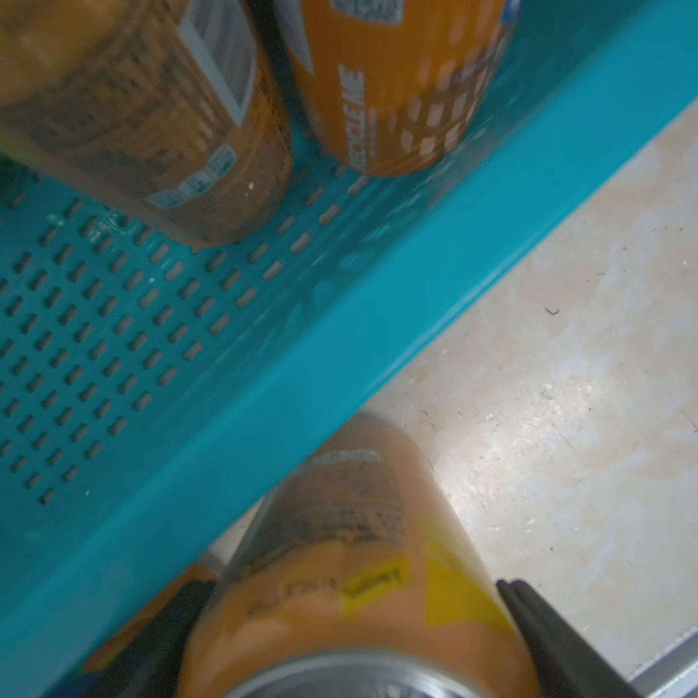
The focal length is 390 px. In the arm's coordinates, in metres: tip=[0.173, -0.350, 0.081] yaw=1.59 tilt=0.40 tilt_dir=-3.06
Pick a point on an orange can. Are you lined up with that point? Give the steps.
Orange can: pixel (346, 501)
Spot straight below the gripper: (347, 484)
Error right in the picture ≈ 0.000 m
Error up in the picture ≈ 0.026 m (measured parallel to the ground, though from here the point appears below the landing spot)
Picture right, in the arm's axes = (cos(yaw), sin(yaw)) = (cos(1.59), sin(1.59)) = (-0.019, 1.000)
Picture up, in the arm's axes = (-sin(yaw), cos(yaw)) = (-1.000, -0.019)
Move = error right × picture right + error up × picture up = 0.000 × (-0.019, 1.000) + 0.026 × (-1.000, -0.019) = (-0.026, 0.000) m
Target = tip + move = (0.173, -0.350) + (-0.026, 0.000) = (0.147, -0.350) m
Length of the move = √((-0.026)² + 0.000²) = 0.026 m
Lined up (within 0.02 m)? 0.026 ≥ 0.02, so no
